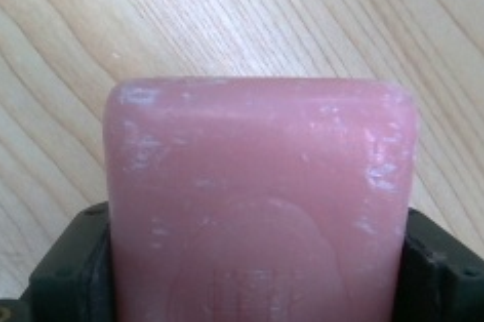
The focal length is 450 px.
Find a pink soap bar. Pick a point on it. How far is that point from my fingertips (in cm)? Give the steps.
Where the fingertips would meet: at (256, 245), depth ~ 11.2 cm
Pink soap bar: at (259, 165), depth ~ 6.7 cm
Forward = object depth - fingertip depth = 6.7 - 11.2 = -4.5 cm
Right of the fingertips ~ -0.3 cm
Down from the fingertips ~ -1.5 cm
Straight-line distance = sqrt(forward**2 + right**2 + down**2) = sqrt((-4.5)**2 + (-0.3)**2 + (-1.5)**2) = 4.8 cm
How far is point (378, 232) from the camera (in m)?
0.07
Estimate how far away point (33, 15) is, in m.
0.13
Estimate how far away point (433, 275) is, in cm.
7.3
